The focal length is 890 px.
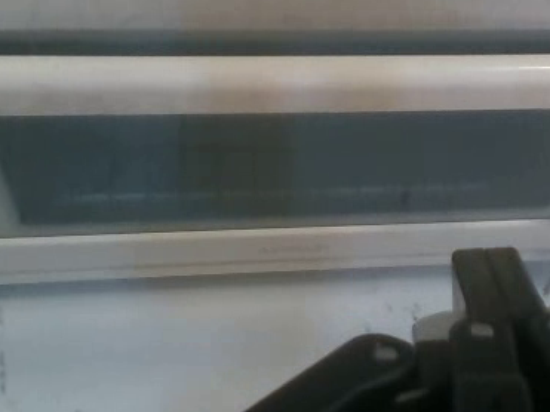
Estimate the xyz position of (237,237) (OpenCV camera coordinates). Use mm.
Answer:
(-23, 20, 555)

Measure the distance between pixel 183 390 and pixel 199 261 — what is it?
79 millimetres

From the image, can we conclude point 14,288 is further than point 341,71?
Yes

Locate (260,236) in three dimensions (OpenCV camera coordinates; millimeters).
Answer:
(-9, 19, 555)

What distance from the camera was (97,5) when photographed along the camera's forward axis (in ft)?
1.201

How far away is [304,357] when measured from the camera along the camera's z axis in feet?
1.907

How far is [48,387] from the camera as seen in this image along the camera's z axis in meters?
0.565

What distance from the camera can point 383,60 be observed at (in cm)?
34.4

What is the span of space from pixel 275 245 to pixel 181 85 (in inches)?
9.45

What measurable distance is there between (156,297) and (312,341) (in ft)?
0.347

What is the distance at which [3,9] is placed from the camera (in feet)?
1.199

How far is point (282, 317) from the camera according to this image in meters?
0.595

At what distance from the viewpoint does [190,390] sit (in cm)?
56.7

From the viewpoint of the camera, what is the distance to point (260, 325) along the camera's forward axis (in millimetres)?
592

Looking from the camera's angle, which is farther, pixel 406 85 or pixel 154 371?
pixel 154 371

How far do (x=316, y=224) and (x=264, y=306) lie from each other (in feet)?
0.245

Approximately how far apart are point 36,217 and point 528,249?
0.306 metres

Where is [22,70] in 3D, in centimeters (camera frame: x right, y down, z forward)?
(-9.1, -4.9, 33.1)

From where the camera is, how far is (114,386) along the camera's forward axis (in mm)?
567

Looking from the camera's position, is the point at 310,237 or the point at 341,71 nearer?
the point at 341,71

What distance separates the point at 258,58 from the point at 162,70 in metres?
0.036
